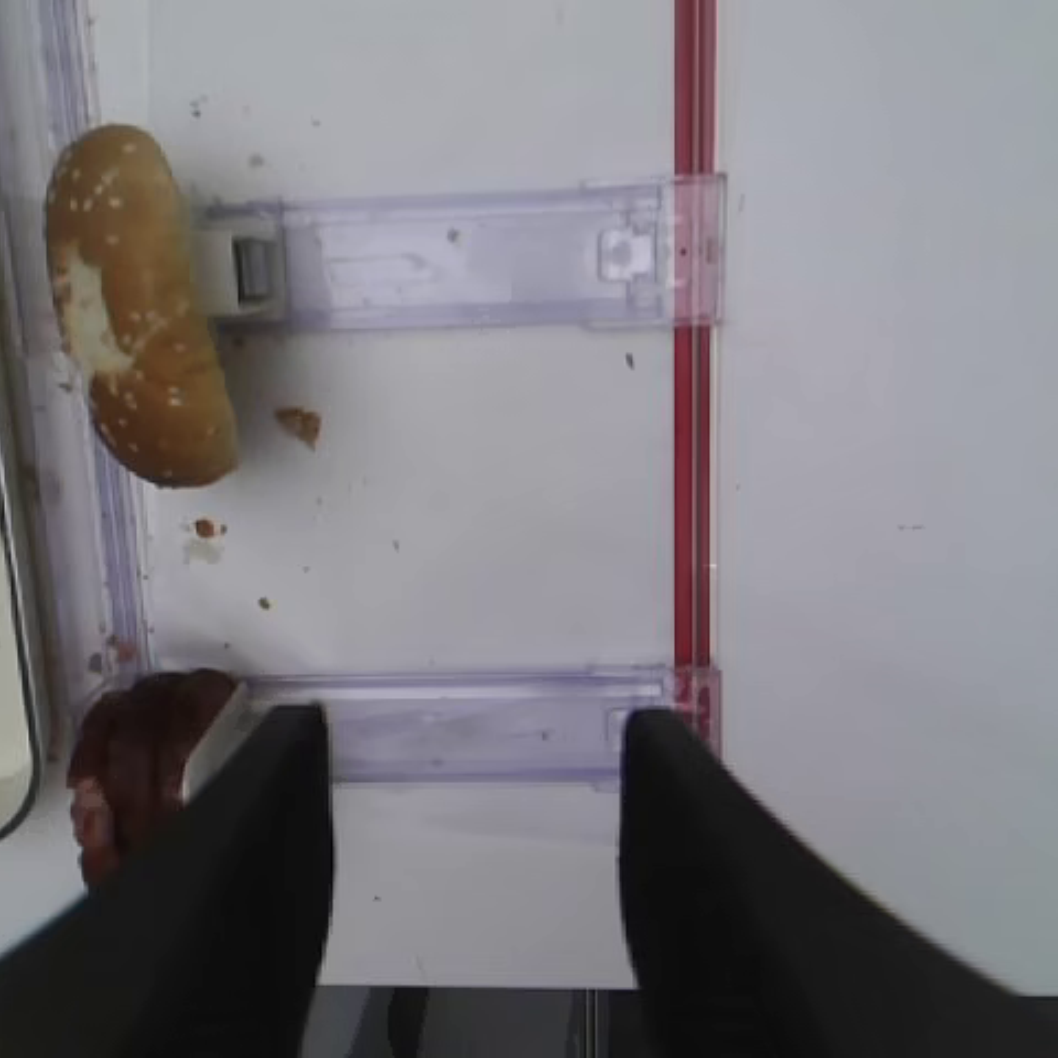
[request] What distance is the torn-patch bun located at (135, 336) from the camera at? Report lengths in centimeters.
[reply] The depth is 22 centimeters.
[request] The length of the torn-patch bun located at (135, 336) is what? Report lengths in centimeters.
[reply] close to 8 centimeters
